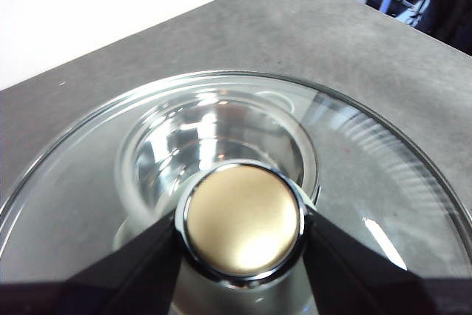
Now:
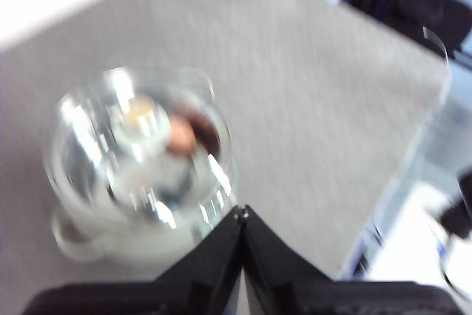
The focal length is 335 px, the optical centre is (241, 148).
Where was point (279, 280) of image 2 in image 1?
on the gripper
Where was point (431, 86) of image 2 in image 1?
out of view
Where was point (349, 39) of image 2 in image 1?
[435, 67]
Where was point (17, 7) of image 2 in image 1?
[98, 16]
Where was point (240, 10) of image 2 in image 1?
[315, 33]
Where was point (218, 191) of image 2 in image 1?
hidden
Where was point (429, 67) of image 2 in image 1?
out of view
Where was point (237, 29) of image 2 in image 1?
[311, 50]
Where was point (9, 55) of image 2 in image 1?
[84, 62]
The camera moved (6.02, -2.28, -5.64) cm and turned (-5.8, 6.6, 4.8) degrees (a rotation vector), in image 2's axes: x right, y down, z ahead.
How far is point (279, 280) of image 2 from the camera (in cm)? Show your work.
Same point in image 1: it moves with the camera, so can't triangulate
Estimated depth ≈ 7.7 cm
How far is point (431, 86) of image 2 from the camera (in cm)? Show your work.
Same point in image 1: out of view, so can't triangulate
Estimated depth ≈ 77.3 cm
